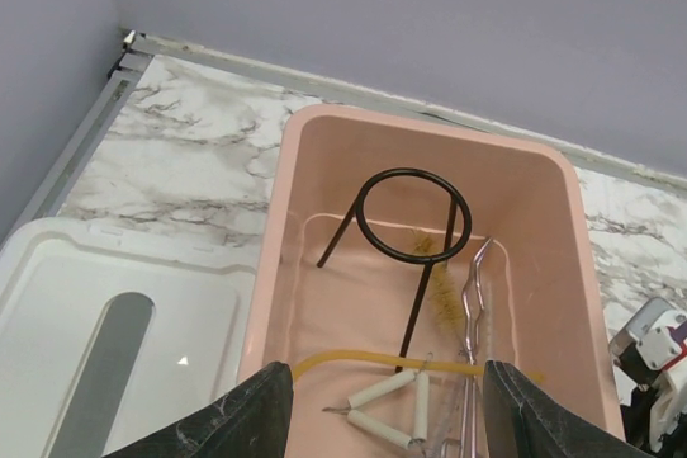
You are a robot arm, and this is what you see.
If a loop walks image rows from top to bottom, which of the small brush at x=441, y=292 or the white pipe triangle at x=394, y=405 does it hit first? the small brush
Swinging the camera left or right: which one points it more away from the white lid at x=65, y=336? right
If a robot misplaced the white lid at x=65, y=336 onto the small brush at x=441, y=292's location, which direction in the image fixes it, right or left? left
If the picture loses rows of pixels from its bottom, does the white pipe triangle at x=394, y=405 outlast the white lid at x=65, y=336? no
